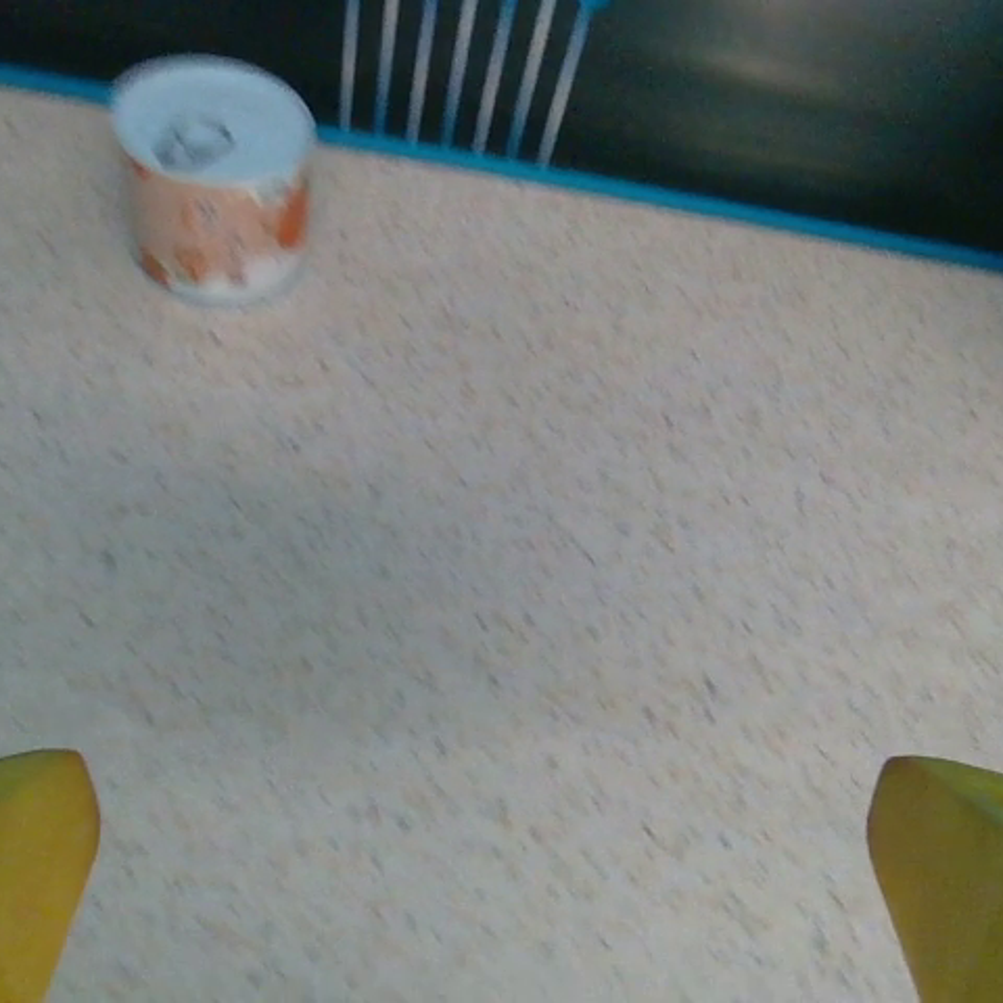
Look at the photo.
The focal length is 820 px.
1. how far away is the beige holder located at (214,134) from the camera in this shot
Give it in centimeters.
31 centimeters.
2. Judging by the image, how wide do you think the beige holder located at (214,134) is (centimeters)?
7 centimeters.
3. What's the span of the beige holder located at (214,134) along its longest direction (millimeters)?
98 millimeters.
